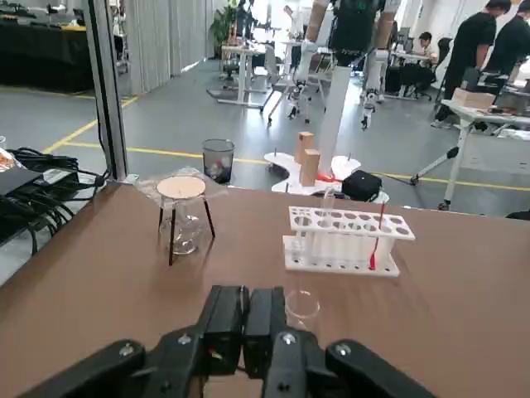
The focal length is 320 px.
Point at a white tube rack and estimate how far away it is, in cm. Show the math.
Location: (334, 240)
Opposite edges: (283, 237), (392, 245)
Size in the image = √((392 - 283)² + (245 - 237)²) = 109 px
Physical size ≈ 21.4 cm
Depth = focal length × physical size / size in the image = 320 × 21.4 / 109 = 62.8 cm
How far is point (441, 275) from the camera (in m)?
0.625
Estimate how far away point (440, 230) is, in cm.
77.5
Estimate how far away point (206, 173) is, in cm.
247.8
